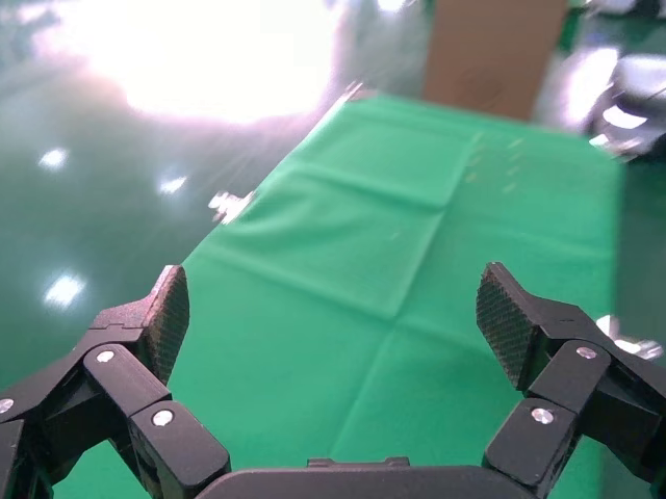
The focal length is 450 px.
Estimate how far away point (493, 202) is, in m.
0.753
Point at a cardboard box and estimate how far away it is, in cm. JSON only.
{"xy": [495, 35], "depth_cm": 131.8}
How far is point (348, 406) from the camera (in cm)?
51.4
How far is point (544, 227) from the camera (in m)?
0.706
